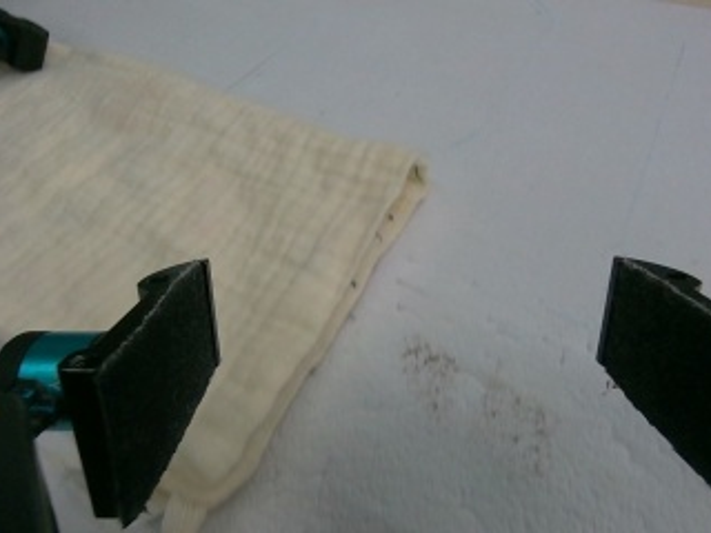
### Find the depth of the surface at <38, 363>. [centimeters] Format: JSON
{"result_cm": 7.2}

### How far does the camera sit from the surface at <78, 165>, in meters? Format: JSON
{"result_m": 0.226}

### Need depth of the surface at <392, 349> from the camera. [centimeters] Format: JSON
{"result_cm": 15.5}

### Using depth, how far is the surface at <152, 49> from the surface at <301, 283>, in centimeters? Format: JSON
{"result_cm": 21.5}

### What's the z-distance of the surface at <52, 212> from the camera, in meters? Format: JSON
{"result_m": 0.208}

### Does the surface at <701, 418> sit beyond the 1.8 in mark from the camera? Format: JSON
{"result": true}

